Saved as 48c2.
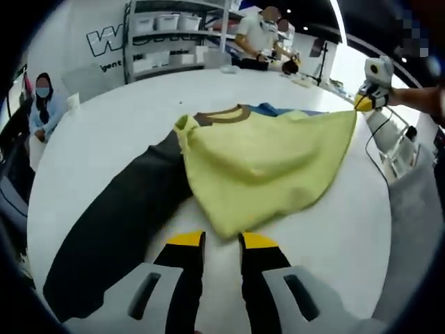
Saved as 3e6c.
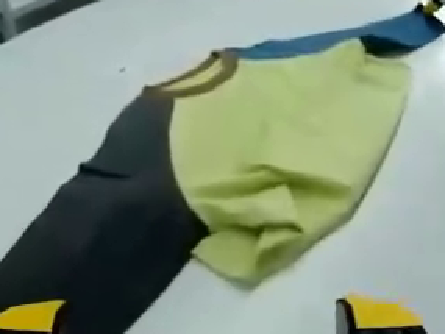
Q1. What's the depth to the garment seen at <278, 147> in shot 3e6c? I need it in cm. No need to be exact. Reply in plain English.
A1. Depth: 29 cm.

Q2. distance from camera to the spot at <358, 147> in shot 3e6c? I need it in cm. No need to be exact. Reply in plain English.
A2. Estimated at 28 cm.

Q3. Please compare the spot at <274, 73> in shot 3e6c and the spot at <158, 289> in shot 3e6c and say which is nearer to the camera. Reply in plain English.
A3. It looks like the spot at <158, 289> in shot 3e6c is nearer.

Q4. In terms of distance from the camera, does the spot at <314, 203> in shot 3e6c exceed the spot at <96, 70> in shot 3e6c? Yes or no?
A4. no

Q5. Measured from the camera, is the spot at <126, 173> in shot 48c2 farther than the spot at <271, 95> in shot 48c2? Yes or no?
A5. no

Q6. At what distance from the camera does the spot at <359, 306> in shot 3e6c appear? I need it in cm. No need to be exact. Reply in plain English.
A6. Its depth is about 10 cm.

